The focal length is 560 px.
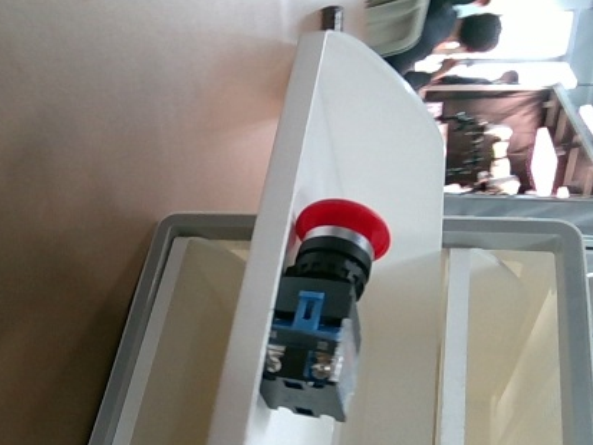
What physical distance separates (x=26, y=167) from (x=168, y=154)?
0.16 meters

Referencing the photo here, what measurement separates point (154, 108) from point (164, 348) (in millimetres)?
175

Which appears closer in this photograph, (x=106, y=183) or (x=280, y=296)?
(x=280, y=296)

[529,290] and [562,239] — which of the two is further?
[529,290]

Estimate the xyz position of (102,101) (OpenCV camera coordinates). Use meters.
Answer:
(-0.121, -0.075, 0.344)

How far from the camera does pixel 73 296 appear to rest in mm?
320

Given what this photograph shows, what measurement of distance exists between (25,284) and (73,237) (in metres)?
0.05

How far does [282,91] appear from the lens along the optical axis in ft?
2.47

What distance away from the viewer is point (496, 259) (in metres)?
0.38

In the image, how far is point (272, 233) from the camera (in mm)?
200

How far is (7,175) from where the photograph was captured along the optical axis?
0.27 m

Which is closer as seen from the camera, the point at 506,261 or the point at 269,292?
the point at 269,292

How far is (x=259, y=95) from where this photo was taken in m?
0.66

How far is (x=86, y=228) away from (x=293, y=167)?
0.566 ft

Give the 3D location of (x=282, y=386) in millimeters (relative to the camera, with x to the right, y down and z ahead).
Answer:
(-5, 57, 190)

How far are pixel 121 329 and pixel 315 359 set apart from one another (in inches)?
8.96

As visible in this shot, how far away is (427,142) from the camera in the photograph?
341 mm

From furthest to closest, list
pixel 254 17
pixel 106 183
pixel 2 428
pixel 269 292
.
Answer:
pixel 254 17 > pixel 106 183 > pixel 2 428 > pixel 269 292

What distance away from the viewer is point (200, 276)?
0.42m

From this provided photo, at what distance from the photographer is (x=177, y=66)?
1.458 ft

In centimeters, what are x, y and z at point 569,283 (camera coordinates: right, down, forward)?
(16.3, 3.7, 34.6)

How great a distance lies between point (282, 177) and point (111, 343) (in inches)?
8.42

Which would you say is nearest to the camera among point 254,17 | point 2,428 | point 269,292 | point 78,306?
point 269,292
